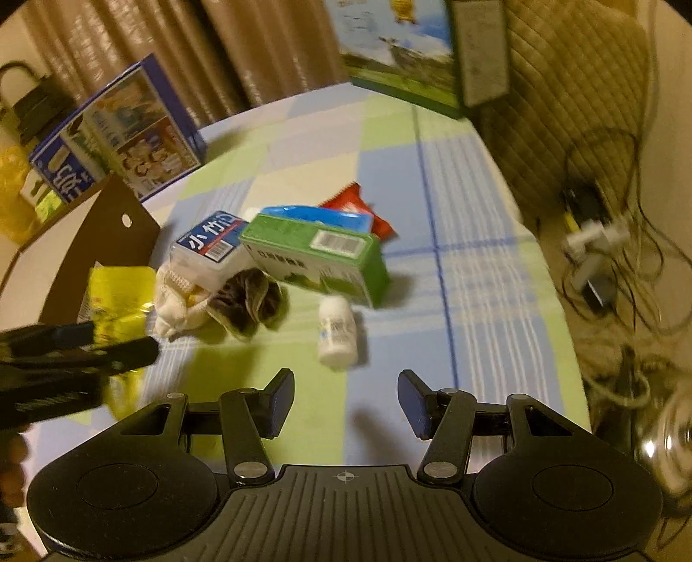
* **the bottle located at (x=337, y=348) est. width:** 0.025 m
* **the bottle located at (x=337, y=348) end-to-end length:** 0.055 m
* **farther of the brown cardboard box located at (x=104, y=227) and the bottle located at (x=337, y=348):** the brown cardboard box
